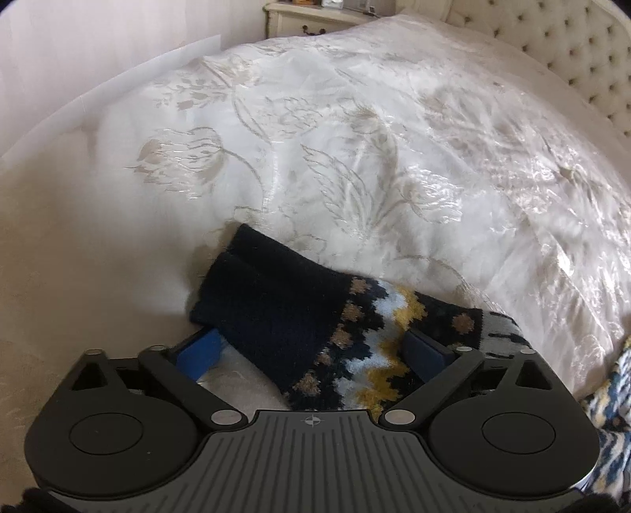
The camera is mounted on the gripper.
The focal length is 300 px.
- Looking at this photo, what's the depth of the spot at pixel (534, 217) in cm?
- ~21 cm
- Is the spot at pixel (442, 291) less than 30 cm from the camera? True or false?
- true
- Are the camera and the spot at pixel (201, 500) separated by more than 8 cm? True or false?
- false
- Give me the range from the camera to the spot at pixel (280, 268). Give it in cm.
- ~13 cm
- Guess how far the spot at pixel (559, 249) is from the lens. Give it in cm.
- ~20 cm
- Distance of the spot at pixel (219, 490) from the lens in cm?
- ~4 cm
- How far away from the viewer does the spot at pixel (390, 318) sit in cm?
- ~13 cm
